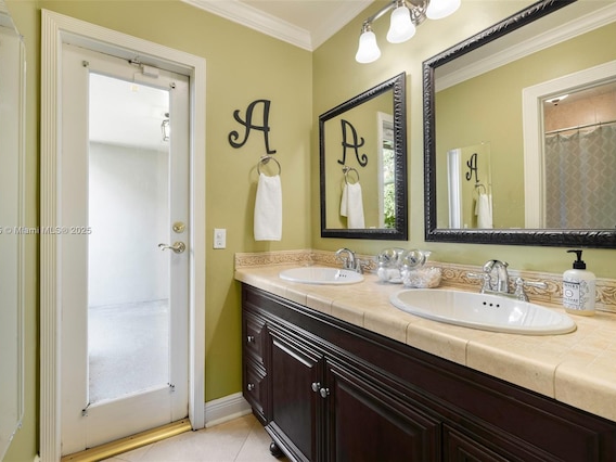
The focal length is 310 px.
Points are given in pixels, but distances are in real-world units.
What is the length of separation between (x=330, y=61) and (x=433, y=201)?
4.09 feet

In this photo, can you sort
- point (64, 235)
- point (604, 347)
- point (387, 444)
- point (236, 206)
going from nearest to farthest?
point (604, 347)
point (387, 444)
point (64, 235)
point (236, 206)

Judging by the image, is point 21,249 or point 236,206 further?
point 236,206

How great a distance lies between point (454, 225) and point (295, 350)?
885mm

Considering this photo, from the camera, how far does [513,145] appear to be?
48.2 inches

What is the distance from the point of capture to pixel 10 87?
1056mm

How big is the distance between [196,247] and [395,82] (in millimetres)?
1379

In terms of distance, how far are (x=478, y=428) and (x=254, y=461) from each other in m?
1.20

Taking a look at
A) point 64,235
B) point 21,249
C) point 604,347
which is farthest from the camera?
point 64,235

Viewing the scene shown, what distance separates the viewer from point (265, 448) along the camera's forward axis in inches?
63.3

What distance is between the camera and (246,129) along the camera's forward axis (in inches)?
76.5

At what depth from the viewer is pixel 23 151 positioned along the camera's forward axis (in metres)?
1.21

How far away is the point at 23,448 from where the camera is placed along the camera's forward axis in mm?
1233

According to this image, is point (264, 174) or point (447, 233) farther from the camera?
point (264, 174)

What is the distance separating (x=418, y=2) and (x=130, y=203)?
1.72 meters

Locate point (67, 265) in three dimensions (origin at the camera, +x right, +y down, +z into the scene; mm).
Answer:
(-1172, 166, 1498)

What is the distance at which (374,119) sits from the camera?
178 centimetres

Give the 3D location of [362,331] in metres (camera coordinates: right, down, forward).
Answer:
(0.18, 0.33, 1.04)

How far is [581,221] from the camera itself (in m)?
1.05

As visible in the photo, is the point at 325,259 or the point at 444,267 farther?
the point at 325,259

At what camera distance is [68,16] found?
4.67 ft

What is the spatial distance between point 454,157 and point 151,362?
6.19 ft

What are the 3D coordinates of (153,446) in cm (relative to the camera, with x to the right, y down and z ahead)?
(-80, 111, 161)
